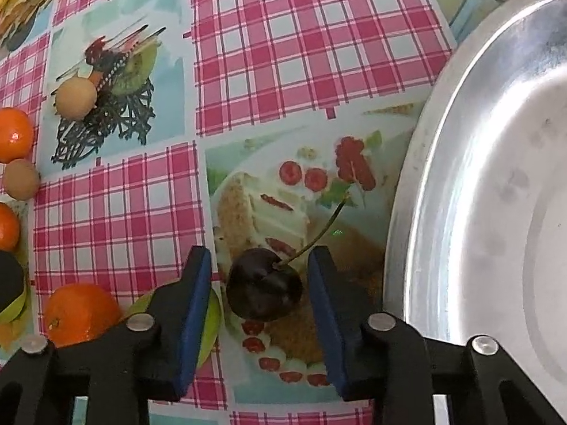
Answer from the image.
The dark cherry near x=265, y=284: how wide? Reply in plain English.
Answer:
0.028m
Which lies at the greater depth: the worktop near x=304, y=1 or the metal tray near x=419, y=185? Reply in plain English.
Answer:
The worktop is deeper.
From the camera, how far is the dark cherry near x=265, y=284? Reply in plain English.
Answer:
0.119m, roughly.
